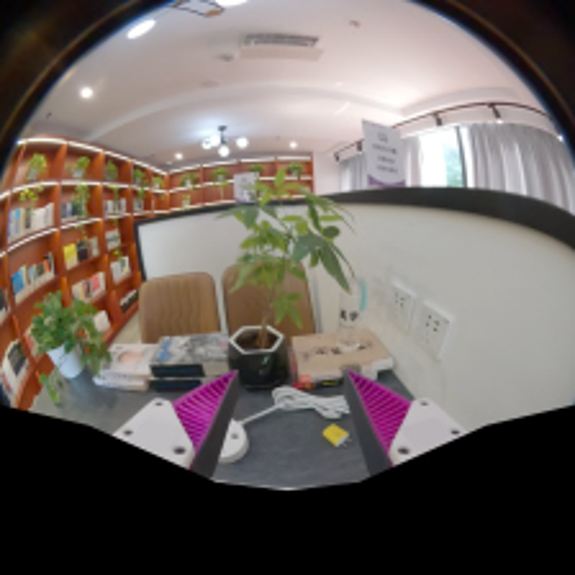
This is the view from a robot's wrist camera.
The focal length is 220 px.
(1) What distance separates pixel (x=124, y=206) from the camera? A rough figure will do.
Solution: 247 cm
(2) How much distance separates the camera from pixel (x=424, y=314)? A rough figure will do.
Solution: 38 cm
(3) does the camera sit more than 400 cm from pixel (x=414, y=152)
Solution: no
